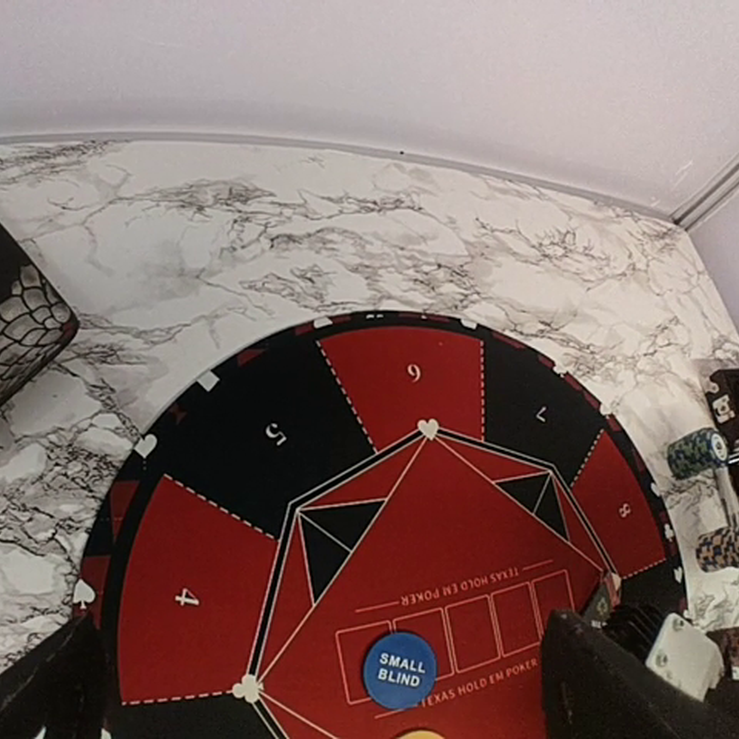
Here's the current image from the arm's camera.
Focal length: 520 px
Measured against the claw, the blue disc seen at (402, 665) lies right.
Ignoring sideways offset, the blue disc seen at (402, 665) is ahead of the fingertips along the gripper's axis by 0.12 m.
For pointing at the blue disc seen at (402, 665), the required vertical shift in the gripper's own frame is down.
